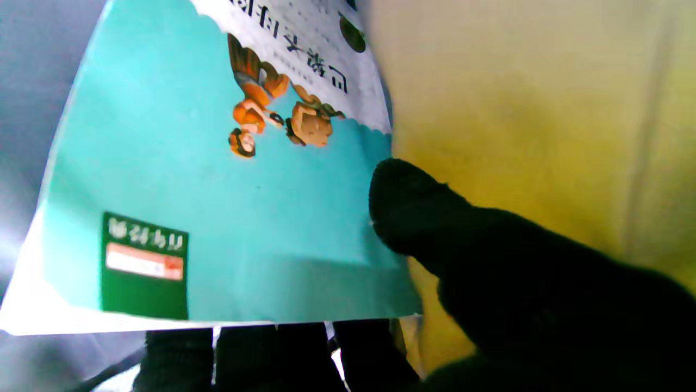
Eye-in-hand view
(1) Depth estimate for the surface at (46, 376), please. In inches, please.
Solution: Close to 4.6 inches.
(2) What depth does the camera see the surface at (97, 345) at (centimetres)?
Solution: It's roughly 13.0 centimetres from the lens.
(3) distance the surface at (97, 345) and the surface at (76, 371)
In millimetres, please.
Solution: That's roughly 11 millimetres.
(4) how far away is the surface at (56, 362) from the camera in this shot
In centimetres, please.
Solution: It's 12.0 centimetres away.
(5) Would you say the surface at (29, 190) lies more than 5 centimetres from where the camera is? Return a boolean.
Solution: true
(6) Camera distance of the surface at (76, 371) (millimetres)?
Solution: Depth: 125 millimetres.
